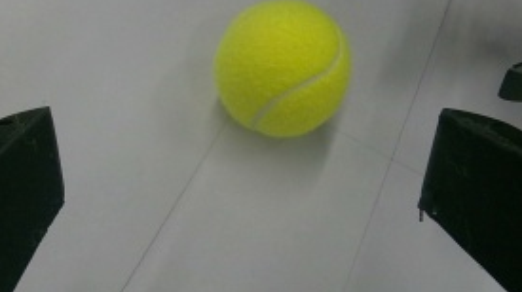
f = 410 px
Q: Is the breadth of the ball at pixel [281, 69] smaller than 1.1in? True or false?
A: false
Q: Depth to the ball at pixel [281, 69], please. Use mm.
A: 178
